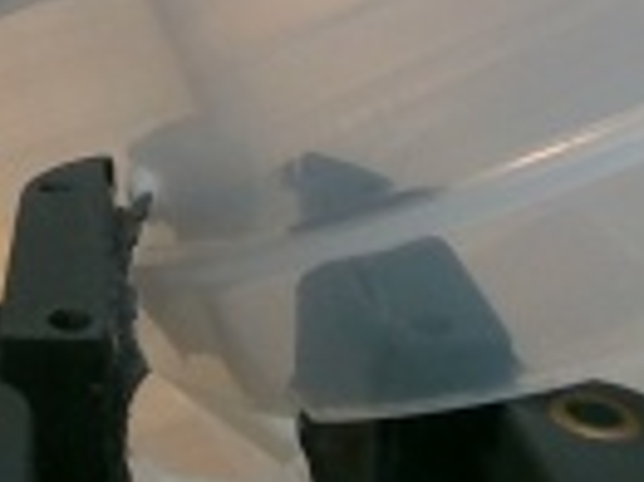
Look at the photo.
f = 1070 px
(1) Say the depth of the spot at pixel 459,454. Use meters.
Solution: About 0.085 meters.
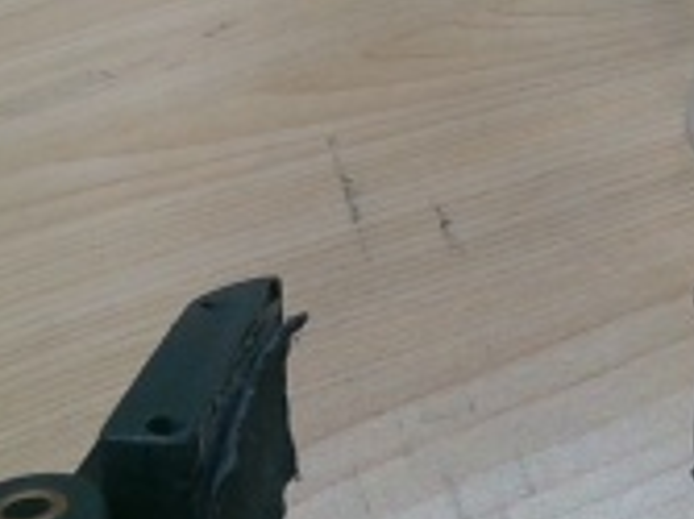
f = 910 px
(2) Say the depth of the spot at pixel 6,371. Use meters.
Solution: About 0.231 meters.
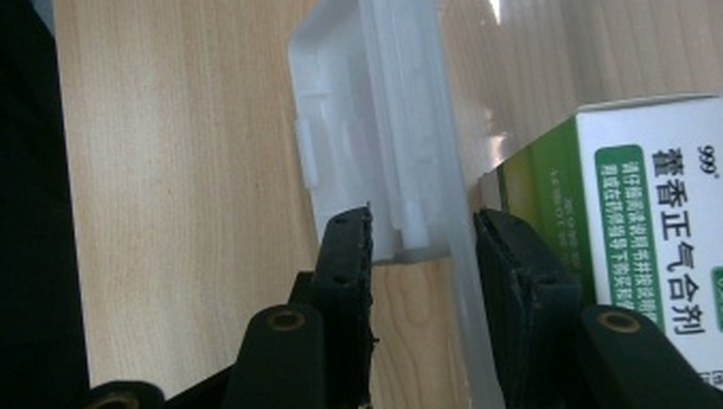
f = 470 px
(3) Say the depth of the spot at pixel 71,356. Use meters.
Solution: About 0.233 meters.
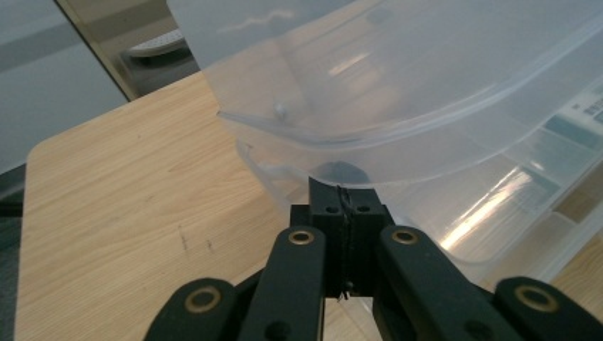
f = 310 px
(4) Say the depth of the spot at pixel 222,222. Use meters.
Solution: About 0.295 meters.
